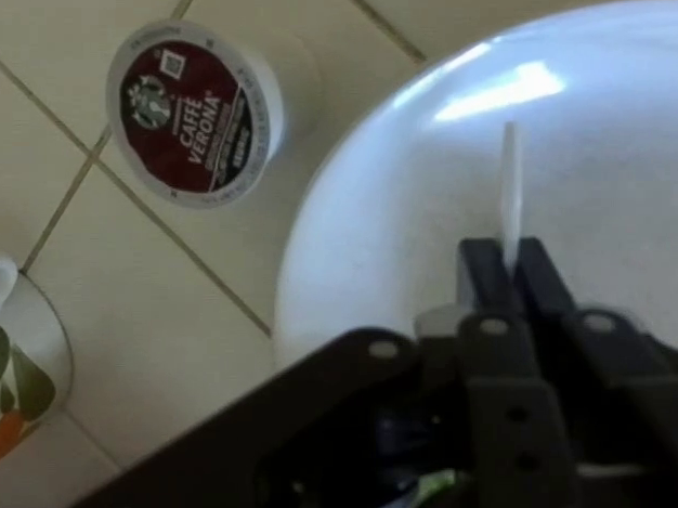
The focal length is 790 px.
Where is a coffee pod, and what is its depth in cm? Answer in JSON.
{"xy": [211, 95], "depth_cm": 20.4}
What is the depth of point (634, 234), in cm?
21.3
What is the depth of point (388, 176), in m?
0.22
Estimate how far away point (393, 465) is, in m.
0.12
